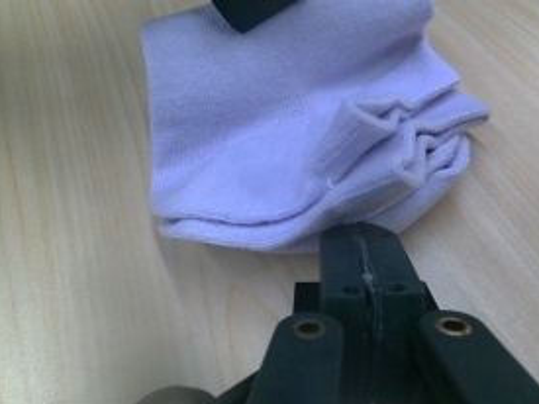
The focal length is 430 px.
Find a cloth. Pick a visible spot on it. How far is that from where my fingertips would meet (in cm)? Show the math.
Where the fingertips would meet: at (350, 259), depth ≈ 11.2 cm
Cloth: at (312, 114), depth ≈ 11.3 cm
Ahead = object depth - fingertip depth = 11.3 - 11.2 = 0.1 cm
Right of the fingertips ≈ -1.0 cm
Down from the fingertips ≈ -3.8 cm
Total distance = sqrt(ahead^2 + right^2 + down^2) = sqrt(0.1^2 + (-1.0)^2 + (-3.8)^2) = 3.9 cm
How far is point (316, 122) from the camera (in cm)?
11.1
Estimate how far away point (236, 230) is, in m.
0.097
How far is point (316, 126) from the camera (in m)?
0.110
